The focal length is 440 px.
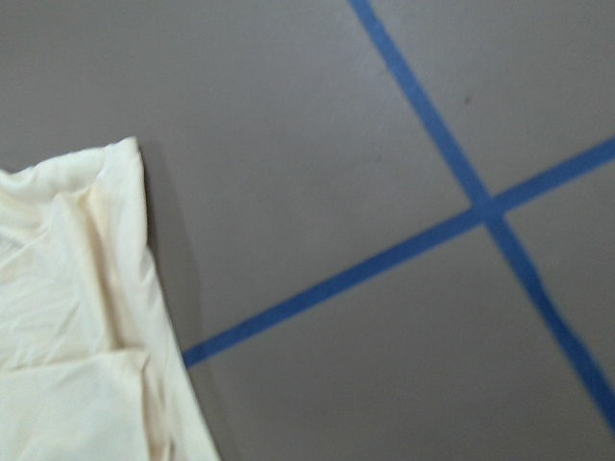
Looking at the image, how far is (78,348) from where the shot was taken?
0.27 meters

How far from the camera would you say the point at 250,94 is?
10.87 inches

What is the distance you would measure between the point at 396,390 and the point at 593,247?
114mm

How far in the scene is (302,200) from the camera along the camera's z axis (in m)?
0.25

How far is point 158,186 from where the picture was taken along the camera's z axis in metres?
0.28

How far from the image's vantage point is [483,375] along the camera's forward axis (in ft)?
0.68

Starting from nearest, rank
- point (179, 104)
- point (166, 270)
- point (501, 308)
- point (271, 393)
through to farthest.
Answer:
point (501, 308) < point (271, 393) < point (166, 270) < point (179, 104)

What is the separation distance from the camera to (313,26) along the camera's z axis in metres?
0.27

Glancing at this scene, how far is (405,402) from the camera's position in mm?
217

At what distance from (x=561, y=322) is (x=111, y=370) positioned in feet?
0.78

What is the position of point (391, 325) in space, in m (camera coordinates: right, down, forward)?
(0.042, 0.049, 0.225)

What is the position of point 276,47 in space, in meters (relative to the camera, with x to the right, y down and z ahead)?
(-0.020, -0.113, 0.277)

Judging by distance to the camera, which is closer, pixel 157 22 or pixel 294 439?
pixel 294 439

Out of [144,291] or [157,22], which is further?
[157,22]

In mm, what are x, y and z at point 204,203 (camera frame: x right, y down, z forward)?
(-64, -16, 271)

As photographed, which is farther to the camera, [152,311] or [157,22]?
[157,22]

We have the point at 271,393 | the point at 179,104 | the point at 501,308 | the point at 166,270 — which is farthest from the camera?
the point at 179,104

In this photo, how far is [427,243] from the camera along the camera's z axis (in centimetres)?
22.7

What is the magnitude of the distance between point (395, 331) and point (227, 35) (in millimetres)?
214

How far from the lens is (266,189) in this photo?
261mm

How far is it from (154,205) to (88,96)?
0.348 ft

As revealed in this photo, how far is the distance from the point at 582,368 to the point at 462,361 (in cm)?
5.1

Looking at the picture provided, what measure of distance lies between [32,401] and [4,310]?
0.07 metres
